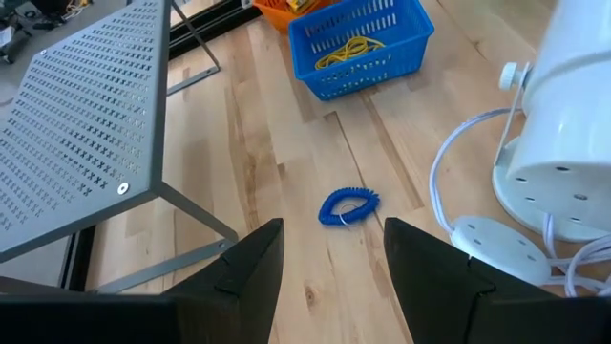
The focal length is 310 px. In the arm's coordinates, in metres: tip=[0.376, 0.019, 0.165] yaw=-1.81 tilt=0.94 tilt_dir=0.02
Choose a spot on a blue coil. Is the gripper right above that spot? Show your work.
Blue coil: pixel (329, 219)
Spot straight below the gripper: (394, 303)
Error right in the picture ≈ -0.050 m
Error up in the picture ≈ 0.078 m
Picture right, in the arm's axes = (cos(yaw), sin(yaw)) = (cos(-1.81), sin(-1.81)) = (-0.237, -0.972)
Picture up, in the arm's axes = (-sin(yaw), cos(yaw)) = (0.972, -0.237)
Move = error right × picture right + error up × picture up = -0.050 × (-0.237, -0.972) + 0.078 × (0.972, -0.237) = (0.088, 0.030) m
New position = tip + move = (0.376, 0.019) + (0.088, 0.030) = (0.464, 0.049) m
Distance to move = √(0.088² + 0.030²) = 0.093 m
Lined up (within 0.02 m)? 0.093 ≥ 0.02, so no
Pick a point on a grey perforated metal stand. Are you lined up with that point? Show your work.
Grey perforated metal stand: pixel (83, 125)
Spot straight below the gripper: (394, 303)
Error right in the picture ≈ -0.252 m
Error up in the picture ≈ 0.151 m
Picture right, in the arm's axes = (cos(yaw), sin(yaw)) = (cos(-1.81), sin(-1.81)) = (-0.237, -0.972)
Picture up, in the arm's axes = (-sin(yaw), cos(yaw)) = (0.972, -0.237)
Move = error right × picture right + error up × picture up = -0.252 × (-0.237, -0.972) + 0.151 × (0.972, -0.237) = (0.206, 0.209) m
New position = tip + move = (0.376, 0.019) + (0.206, 0.209) = (0.582, 0.228) m
Distance to move = √(0.206² + 0.209²) = 0.293 m
Lined up (within 0.02 m)? 0.293 ≥ 0.02, so no
